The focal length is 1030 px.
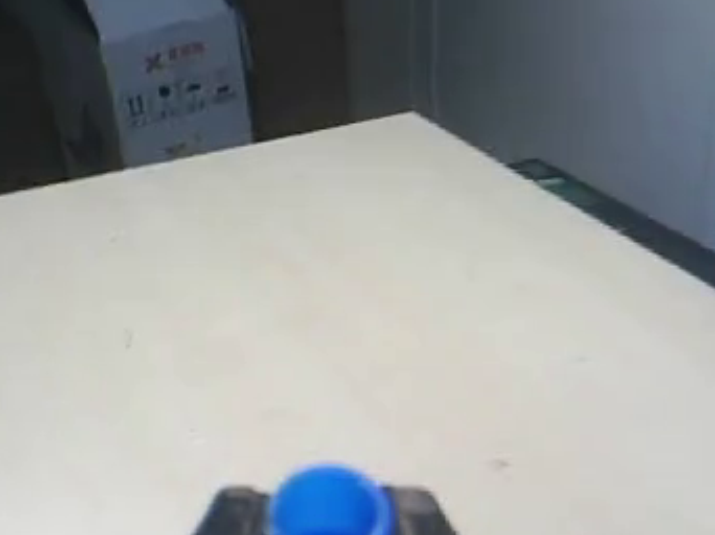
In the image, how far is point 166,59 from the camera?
1499 mm

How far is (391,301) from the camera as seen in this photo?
23.15 inches

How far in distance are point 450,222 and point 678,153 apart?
0.50 meters

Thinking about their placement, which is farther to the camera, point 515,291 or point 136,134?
point 136,134

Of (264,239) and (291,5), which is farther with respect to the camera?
(291,5)

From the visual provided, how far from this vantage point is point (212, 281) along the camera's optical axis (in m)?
0.61

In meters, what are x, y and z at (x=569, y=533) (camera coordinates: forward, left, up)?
(0.422, -0.086, -0.109)

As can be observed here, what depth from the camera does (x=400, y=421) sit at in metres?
0.49

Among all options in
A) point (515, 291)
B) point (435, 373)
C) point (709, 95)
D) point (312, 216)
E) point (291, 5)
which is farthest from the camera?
point (291, 5)

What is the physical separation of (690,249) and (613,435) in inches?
24.13

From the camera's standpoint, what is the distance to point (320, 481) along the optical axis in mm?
108

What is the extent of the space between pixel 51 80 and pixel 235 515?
1705 mm

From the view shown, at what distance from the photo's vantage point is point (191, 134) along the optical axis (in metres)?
1.57

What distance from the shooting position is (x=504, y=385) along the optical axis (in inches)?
20.23

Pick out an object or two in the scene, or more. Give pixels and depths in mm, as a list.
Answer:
- white cardboard box (166, 82): 1516 mm

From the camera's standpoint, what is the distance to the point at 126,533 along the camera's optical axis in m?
0.42

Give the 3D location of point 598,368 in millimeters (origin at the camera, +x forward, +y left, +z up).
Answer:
(528, -123, -52)

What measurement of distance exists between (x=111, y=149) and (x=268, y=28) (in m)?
0.34
